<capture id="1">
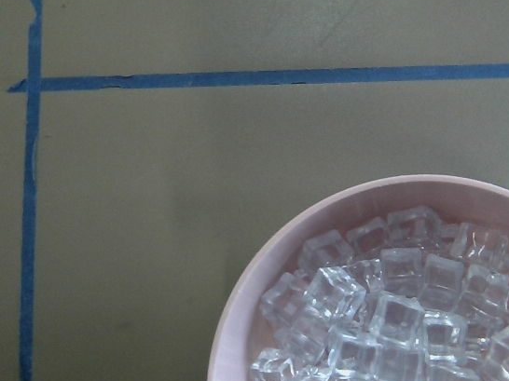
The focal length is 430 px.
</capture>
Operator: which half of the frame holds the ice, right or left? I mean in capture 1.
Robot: right
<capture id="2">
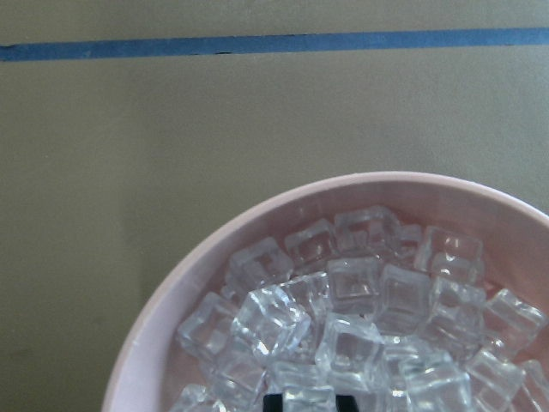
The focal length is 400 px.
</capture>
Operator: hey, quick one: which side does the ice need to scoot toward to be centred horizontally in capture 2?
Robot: left
